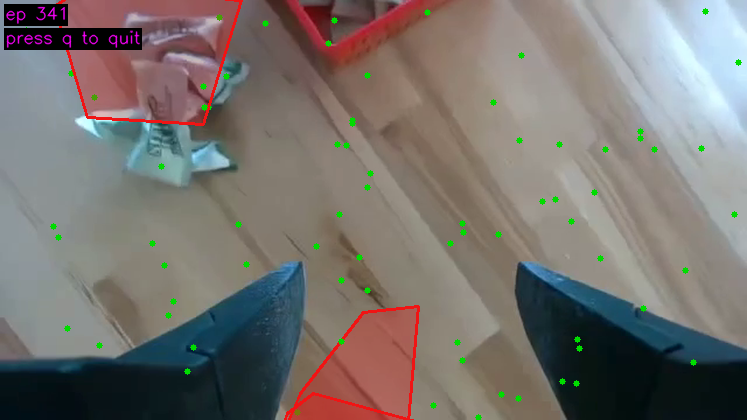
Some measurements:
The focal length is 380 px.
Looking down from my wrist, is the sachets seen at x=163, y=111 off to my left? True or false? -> true
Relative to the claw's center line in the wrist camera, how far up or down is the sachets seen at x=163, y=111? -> 3.6cm up
